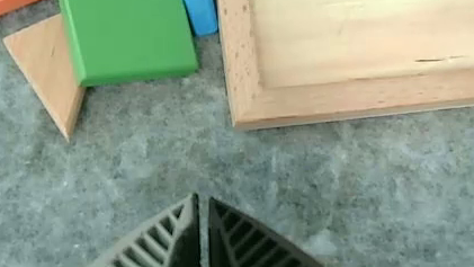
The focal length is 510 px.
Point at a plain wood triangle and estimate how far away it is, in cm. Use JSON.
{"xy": [50, 72], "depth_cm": 15.3}
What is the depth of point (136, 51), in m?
0.150
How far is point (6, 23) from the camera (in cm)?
15.8
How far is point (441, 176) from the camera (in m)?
0.161
